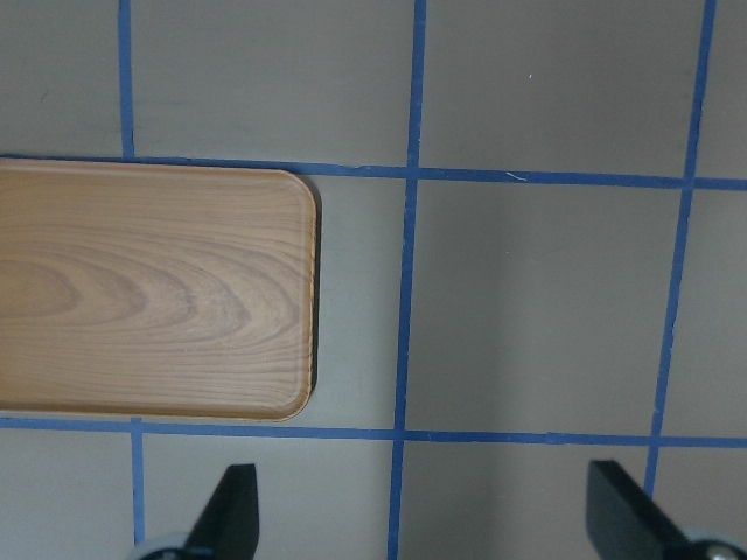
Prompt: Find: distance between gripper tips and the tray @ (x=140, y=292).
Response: 39.0cm

